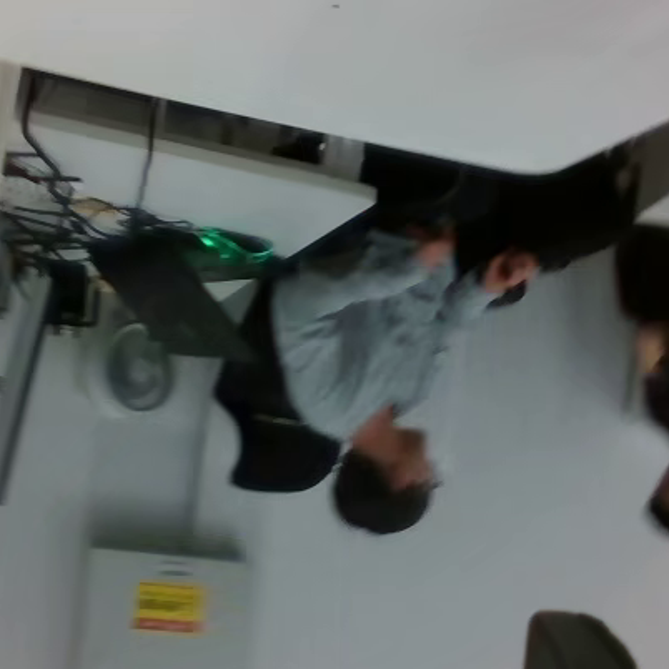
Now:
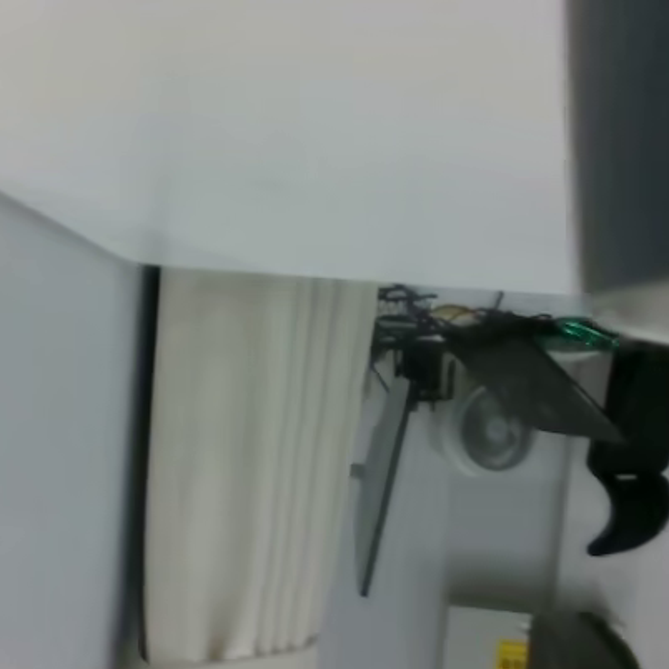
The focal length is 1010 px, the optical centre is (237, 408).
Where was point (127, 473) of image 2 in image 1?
out of view
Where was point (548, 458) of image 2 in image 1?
[189, 407]
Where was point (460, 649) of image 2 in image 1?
[99, 590]
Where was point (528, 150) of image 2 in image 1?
out of view
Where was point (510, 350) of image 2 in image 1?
[153, 265]
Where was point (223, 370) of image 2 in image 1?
out of view
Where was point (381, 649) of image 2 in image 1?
[20, 594]
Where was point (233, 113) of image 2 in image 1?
out of view
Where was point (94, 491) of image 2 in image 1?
out of view
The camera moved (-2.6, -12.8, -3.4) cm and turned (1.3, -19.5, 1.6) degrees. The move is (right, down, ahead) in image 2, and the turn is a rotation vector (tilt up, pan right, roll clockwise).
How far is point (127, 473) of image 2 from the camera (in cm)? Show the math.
In image 1: out of view, so can't triangulate
Estimated depth ~ 85.2 cm
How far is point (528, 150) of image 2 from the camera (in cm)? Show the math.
In image 1: out of view, so can't triangulate
Estimated depth ~ 37.1 cm
